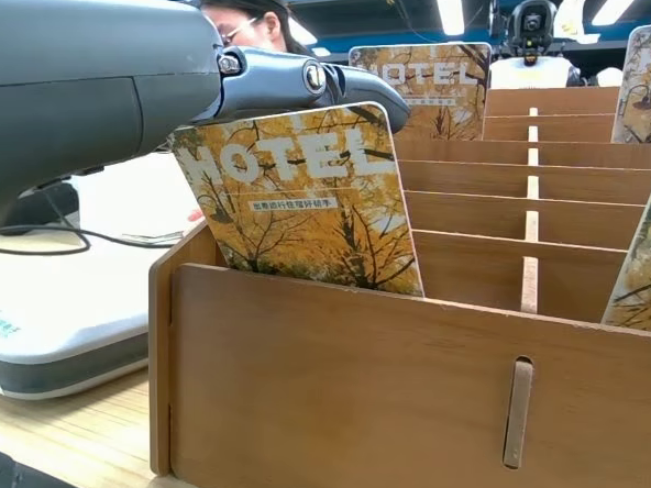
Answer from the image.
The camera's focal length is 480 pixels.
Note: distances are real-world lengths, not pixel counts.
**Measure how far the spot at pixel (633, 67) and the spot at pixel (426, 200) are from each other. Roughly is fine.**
roughly 9 centimetres

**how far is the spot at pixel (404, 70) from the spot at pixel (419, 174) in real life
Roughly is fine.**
roughly 5 centimetres

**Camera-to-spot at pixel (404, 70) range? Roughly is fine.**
roughly 19 centimetres

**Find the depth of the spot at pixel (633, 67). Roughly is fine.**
roughly 17 centimetres

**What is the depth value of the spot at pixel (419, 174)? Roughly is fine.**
roughly 18 centimetres

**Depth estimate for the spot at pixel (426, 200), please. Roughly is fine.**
roughly 16 centimetres

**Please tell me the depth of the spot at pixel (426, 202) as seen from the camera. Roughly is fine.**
roughly 16 centimetres

